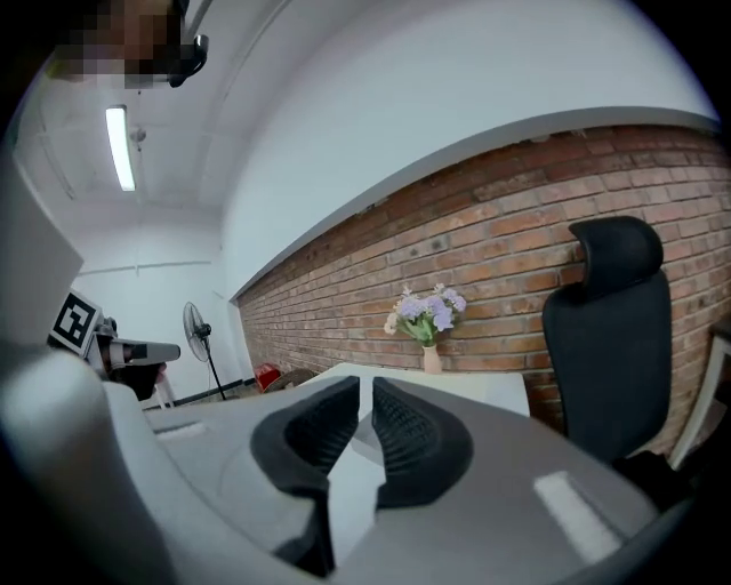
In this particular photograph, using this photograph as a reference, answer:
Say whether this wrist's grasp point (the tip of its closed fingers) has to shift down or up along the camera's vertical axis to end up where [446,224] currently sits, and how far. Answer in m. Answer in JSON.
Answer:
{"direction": "up", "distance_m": 0.274}

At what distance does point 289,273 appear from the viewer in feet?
3.894

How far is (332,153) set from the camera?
23.70 inches

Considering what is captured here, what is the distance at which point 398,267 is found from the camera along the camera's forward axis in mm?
649

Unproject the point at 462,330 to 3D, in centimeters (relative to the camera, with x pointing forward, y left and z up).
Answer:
(52.0, -31.7, -13.1)

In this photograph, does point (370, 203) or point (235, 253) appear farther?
point (235, 253)

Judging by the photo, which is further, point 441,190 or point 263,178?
point 263,178

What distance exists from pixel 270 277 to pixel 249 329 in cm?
125.2

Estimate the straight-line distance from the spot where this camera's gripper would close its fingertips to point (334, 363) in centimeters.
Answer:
94.9

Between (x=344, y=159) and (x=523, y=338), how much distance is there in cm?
87.2

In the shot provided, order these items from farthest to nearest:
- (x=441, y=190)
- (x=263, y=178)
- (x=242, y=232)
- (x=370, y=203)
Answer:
1. (x=242, y=232)
2. (x=263, y=178)
3. (x=370, y=203)
4. (x=441, y=190)

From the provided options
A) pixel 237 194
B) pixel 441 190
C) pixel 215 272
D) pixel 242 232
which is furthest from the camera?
pixel 215 272

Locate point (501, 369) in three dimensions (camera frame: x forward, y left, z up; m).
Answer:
(0.440, -0.436, -0.251)

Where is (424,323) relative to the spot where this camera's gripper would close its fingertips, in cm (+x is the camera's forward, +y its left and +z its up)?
(35.3, -16.8, -3.7)

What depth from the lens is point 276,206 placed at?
3.058 ft

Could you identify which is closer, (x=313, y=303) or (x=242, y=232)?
(x=313, y=303)

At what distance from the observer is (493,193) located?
411 millimetres

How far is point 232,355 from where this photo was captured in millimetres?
2292

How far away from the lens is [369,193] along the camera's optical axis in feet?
1.822

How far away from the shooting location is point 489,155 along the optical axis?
39.0 cm

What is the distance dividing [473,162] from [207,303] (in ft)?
11.159

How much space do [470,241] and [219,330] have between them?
10.771ft

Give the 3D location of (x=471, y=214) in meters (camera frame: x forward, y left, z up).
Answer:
(0.465, -0.329, 0.242)

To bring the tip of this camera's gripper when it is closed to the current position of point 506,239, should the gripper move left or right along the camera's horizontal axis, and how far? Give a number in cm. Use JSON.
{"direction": "right", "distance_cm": 41.8}

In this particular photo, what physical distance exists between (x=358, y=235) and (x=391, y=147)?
0.385 meters

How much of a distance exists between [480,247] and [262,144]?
72.34 inches

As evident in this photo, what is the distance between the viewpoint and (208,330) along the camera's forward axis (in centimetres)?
172.1
